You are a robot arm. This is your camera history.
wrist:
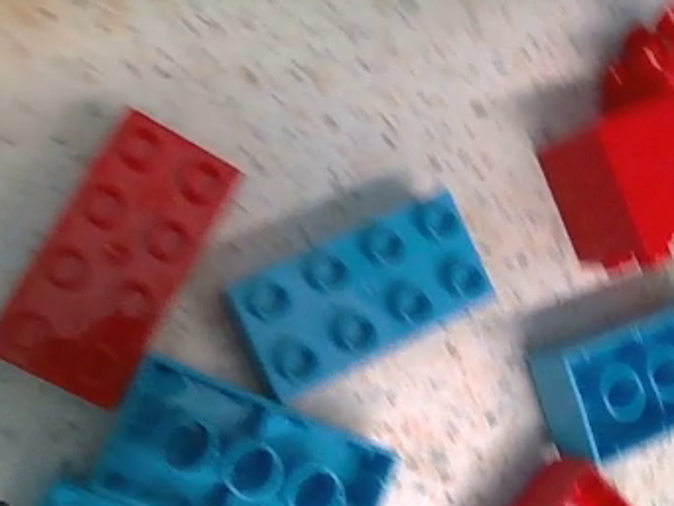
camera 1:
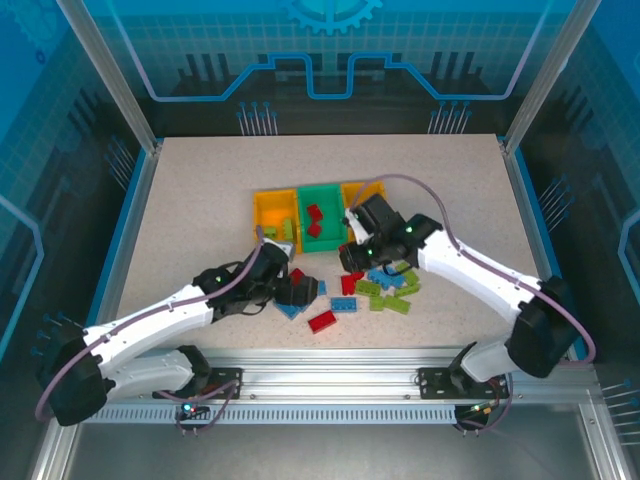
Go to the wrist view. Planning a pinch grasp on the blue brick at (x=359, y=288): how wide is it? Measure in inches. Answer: 1.3 inches
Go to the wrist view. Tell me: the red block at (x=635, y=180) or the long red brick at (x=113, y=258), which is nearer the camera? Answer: the long red brick
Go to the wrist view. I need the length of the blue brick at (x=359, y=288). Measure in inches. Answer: 2.5 inches
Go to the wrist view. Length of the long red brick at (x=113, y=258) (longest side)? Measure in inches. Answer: 2.5 inches
